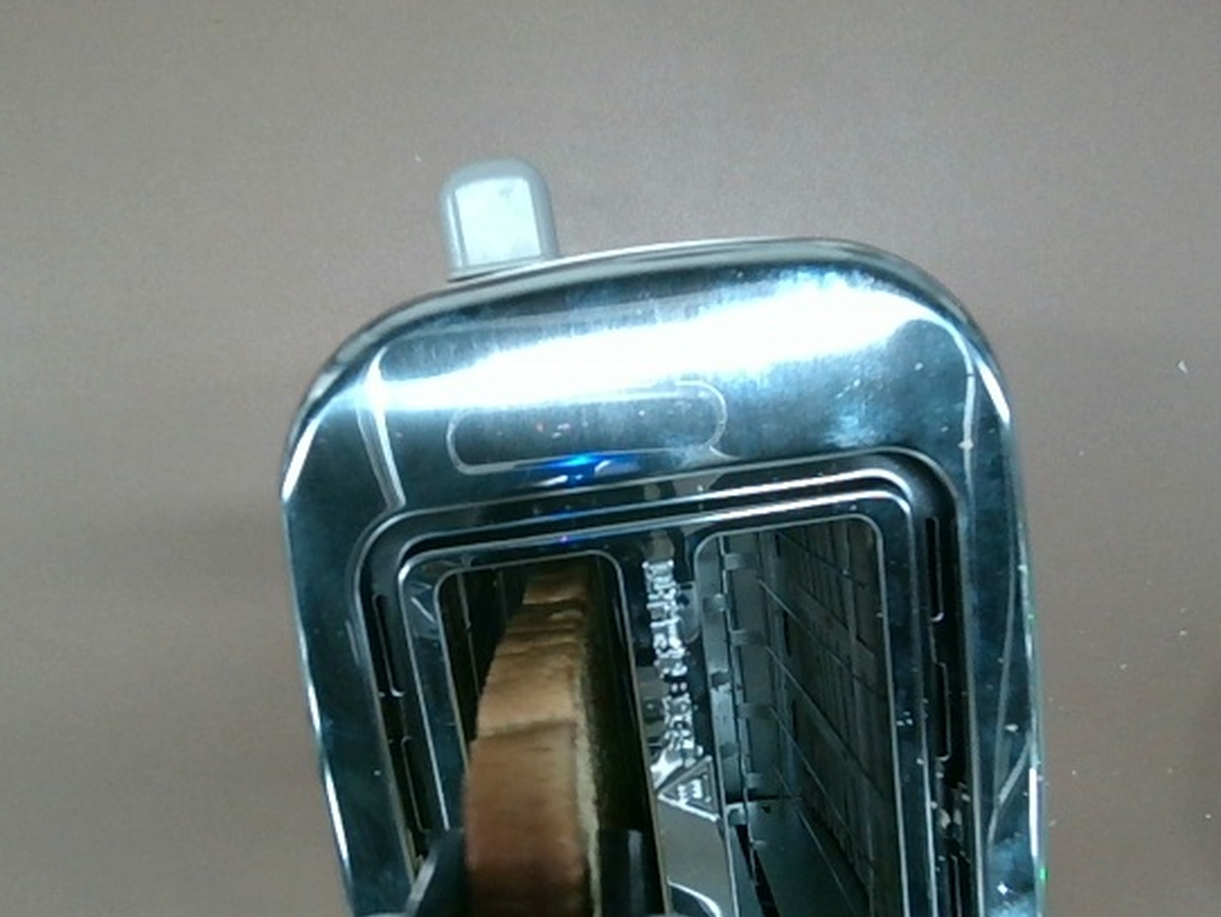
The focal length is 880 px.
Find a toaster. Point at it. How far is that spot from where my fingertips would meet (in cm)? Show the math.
Where the fingertips would meet: at (538, 880), depth ~ 16.4 cm
Toaster: at (753, 426), depth ~ 16.5 cm
Ahead = object depth - fingertip depth = 16.5 - 16.4 = 0.1 cm
Right of the fingertips ~ 4.1 cm
Down from the fingertips ~ -8.6 cm
Total distance = sqrt(ahead**2 + right**2 + down**2) = sqrt(0.1**2 + 4.1**2 + (-8.6)**2) = 9.5 cm
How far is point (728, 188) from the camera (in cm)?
33.1
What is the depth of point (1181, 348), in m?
0.34
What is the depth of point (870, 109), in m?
0.33
